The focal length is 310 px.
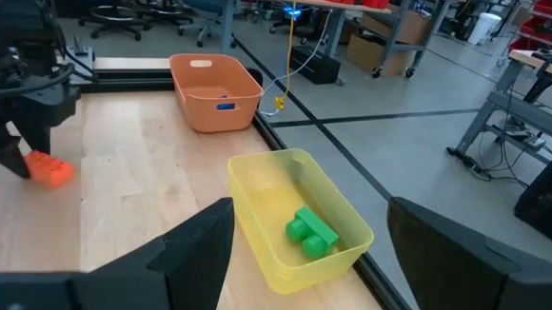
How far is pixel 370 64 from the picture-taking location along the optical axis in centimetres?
344.6

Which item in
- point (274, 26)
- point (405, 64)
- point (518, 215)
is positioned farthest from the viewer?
point (274, 26)

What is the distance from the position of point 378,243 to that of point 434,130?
1.574 m

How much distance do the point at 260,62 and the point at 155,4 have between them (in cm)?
159.5

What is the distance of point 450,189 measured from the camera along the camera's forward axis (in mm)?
2003

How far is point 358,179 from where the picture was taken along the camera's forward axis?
192.1cm

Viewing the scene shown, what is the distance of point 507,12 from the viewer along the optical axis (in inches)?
177.12

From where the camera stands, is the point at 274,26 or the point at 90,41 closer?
the point at 90,41

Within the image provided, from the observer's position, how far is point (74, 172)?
432mm

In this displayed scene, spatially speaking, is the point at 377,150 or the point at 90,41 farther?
the point at 90,41

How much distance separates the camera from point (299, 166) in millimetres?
467

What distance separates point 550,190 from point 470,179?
46.5 cm

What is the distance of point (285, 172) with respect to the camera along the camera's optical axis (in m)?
0.475

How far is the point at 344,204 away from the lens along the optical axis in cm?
38.9

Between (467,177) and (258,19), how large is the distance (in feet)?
12.270

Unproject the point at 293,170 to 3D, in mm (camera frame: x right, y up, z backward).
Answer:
(27, -24, -474)

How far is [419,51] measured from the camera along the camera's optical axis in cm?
345.2

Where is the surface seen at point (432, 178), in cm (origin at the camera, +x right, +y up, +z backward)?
(106.7, -16.0, -207.0)

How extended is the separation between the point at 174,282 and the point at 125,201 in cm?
39.2

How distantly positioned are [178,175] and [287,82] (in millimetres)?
2486

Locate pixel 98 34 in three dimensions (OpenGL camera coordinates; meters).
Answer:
(-1.819, 1.233, -3.164)

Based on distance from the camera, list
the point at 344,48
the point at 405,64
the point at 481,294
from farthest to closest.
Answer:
the point at 344,48 > the point at 405,64 > the point at 481,294
